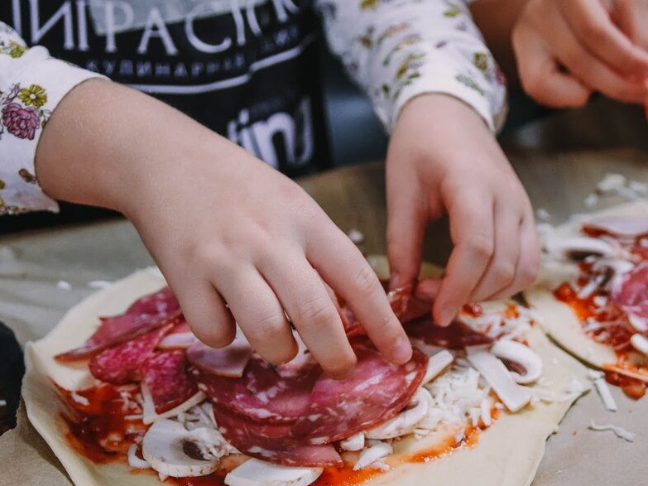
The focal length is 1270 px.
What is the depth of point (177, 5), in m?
0.616
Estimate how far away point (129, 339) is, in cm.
52.6
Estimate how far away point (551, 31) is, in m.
0.640
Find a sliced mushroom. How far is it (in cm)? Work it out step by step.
Pixel: (269, 478)
Edge pixels: (223, 478), (319, 477)
Size in pixels = sqrt((319 - 223)^2 + (478 - 477)^2) = 96 px
Actual size ≈ 3.4 cm
Distance = focal length * actual size / size in pixels = 1270 * 3.4 / 96 = 45.0 cm
